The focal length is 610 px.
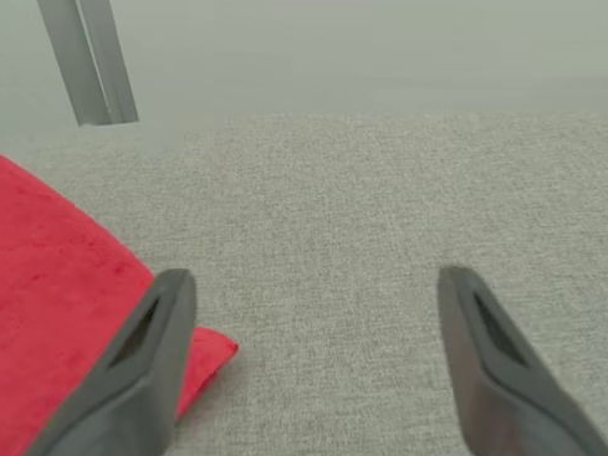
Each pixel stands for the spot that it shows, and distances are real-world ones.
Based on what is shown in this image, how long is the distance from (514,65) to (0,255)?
662 mm

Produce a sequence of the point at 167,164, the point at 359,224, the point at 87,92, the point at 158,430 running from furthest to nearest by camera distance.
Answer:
1. the point at 87,92
2. the point at 167,164
3. the point at 359,224
4. the point at 158,430

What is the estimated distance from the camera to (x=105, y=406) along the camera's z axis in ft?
0.254

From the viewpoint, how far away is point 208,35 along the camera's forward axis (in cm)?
68.7

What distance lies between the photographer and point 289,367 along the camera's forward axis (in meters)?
0.219

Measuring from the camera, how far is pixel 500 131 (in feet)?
1.209

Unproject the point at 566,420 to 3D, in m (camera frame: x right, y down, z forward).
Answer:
(0.032, 0.023, 0.074)

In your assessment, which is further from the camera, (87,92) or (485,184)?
(87,92)

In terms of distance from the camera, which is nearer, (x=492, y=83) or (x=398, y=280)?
(x=398, y=280)

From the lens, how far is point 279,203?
1.013 ft

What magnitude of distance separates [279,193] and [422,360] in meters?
0.129

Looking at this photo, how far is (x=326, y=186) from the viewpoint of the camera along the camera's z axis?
0.320 metres

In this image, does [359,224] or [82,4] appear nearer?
[359,224]

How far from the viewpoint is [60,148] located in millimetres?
395

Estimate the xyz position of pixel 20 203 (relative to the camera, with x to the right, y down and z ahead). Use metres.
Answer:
(-0.107, -0.009, 0.230)

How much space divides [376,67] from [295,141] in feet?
1.261

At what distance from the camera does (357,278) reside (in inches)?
10.10

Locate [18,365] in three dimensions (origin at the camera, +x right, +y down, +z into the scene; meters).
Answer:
(-0.091, 0.044, 0.192)

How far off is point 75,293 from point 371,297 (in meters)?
0.112

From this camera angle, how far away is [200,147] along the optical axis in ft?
1.228

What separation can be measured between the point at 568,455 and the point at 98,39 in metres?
0.706

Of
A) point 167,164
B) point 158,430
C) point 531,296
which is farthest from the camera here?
point 167,164

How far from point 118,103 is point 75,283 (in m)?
0.558
